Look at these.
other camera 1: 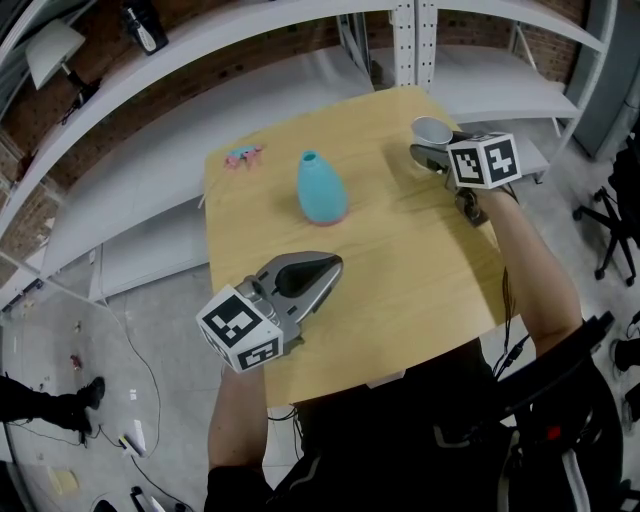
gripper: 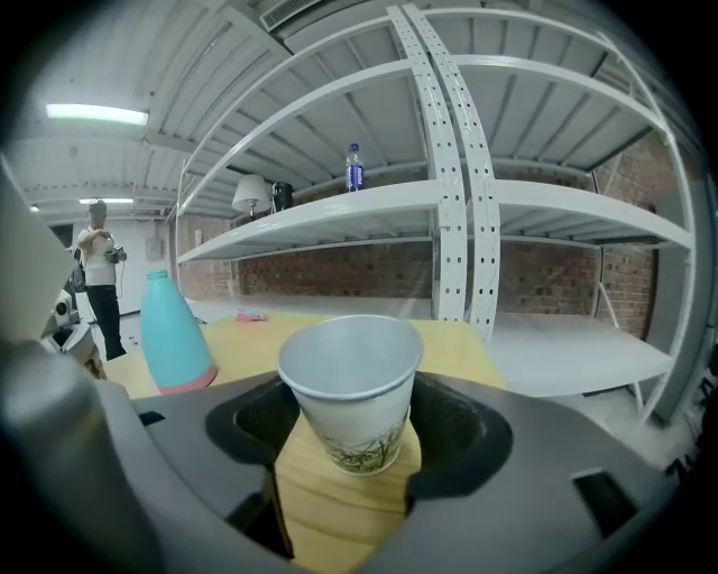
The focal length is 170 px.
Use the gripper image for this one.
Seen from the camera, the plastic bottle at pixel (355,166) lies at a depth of 455 mm.
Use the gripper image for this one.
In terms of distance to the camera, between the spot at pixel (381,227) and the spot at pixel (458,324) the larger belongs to the spot at pixel (381,227).
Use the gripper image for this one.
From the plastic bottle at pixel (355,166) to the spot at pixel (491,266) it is 462 mm.
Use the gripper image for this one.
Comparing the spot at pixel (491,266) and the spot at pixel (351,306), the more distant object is the spot at pixel (351,306).
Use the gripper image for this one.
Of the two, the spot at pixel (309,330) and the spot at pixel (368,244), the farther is the spot at pixel (368,244).
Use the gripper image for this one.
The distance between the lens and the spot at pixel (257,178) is 759 mm.
